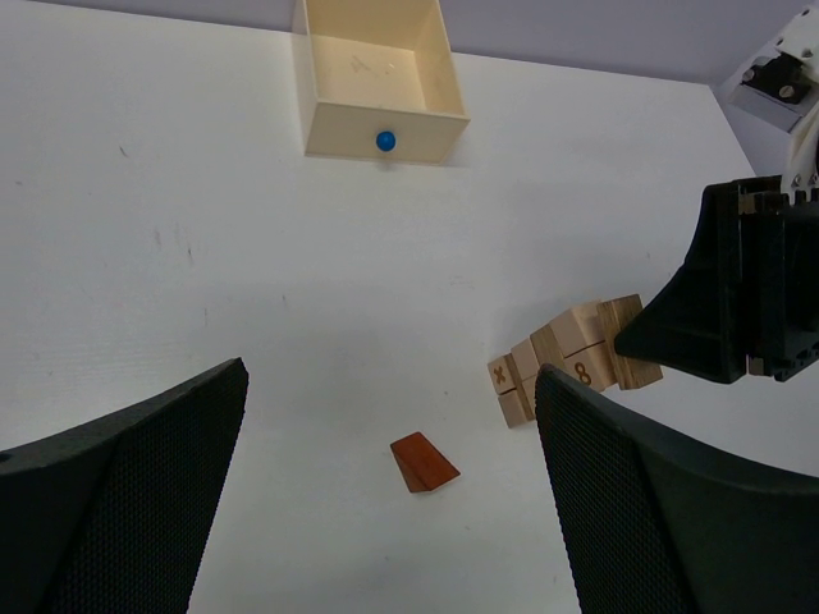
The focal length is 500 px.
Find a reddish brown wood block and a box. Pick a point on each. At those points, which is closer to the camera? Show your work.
Reddish brown wood block: at (425, 467), depth ≈ 38.9 cm
Box: at (376, 77), depth ≈ 55.4 cm
Compare the depths: 38.9 < 55.4
Answer: reddish brown wood block
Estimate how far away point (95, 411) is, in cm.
35.3
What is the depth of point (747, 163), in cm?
75.6
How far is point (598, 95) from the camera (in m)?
0.688
